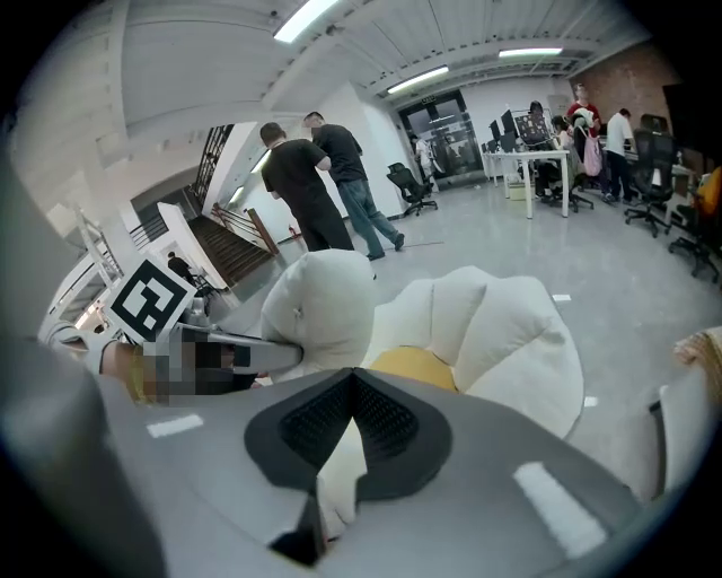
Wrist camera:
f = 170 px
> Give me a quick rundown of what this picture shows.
A fisheye view from a gripper in an open office, with a puffy white cushion in front, people standing around, and desks and office chairs in the background.
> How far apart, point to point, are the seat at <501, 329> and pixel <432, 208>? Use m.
3.29 m
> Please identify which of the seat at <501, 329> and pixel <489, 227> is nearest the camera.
The seat at <501, 329>
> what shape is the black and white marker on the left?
Square
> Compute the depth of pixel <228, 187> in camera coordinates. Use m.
4.03 m
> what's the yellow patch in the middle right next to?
The puffy white cushion sections
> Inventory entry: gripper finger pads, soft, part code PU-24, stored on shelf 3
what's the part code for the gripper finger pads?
The part code is PU-24.
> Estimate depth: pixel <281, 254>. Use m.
3.71 m
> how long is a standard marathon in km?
About 42.2 km
